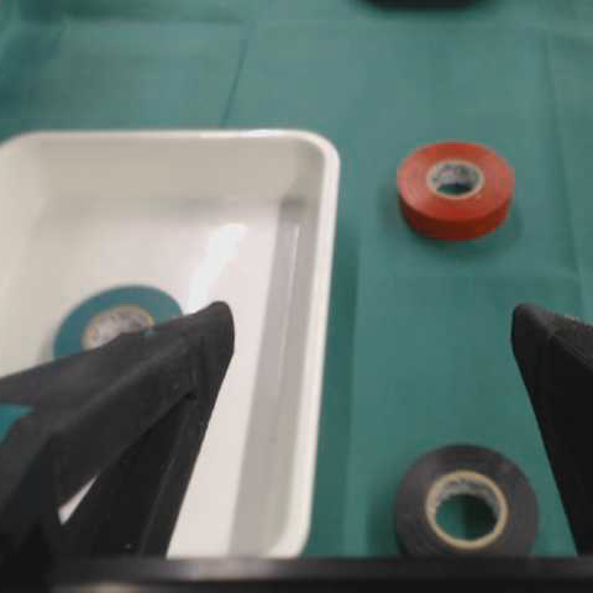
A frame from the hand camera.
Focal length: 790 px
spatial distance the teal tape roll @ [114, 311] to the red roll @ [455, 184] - 23.6 cm
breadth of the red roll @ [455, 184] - 7.2 cm
